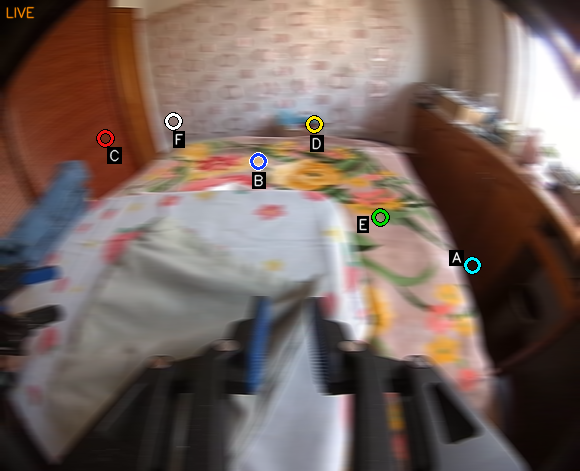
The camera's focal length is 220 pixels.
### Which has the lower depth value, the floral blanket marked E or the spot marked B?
floral blanket marked E

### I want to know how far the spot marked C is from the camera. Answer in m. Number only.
0.85

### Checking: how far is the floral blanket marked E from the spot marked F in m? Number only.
2.15

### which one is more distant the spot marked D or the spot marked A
spot marked D

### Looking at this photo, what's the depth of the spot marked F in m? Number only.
1.82

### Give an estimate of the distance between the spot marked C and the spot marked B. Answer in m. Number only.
0.87

